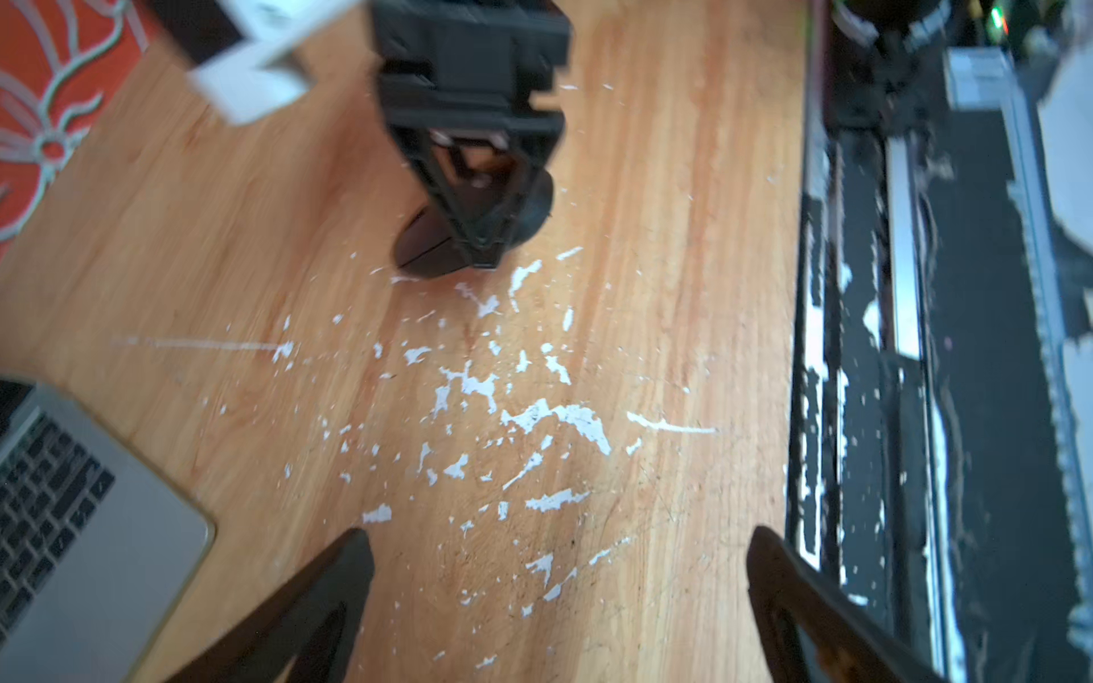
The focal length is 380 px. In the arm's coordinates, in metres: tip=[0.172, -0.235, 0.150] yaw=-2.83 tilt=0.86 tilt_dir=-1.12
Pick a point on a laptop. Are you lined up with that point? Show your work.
Laptop: at (104, 539)
Spot straight below the gripper: (592, 517)
Offset right in the picture ≈ -0.325 m
Offset up in the picture ≈ -0.013 m
Picture right, in the arm's axes = (cos(yaw), sin(yaw)) = (cos(-2.83), sin(-2.83)) = (-0.952, -0.307)
Picture up, in the arm's axes = (-sin(yaw), cos(yaw)) = (0.307, -0.952)
Move = offset right * picture right + offset up * picture up = -0.325 * (-0.952, -0.307) + (-0.013) * (0.307, -0.952) = (0.305, 0.112) m
New position = tip + move = (0.172, -0.235) + (0.305, 0.112) = (0.477, -0.123) m
Distance to move = sqrt(0.305^2 + 0.112^2) = 0.325 m
Lined up (within 0.02 m)? 0.325 >= 0.02, so no
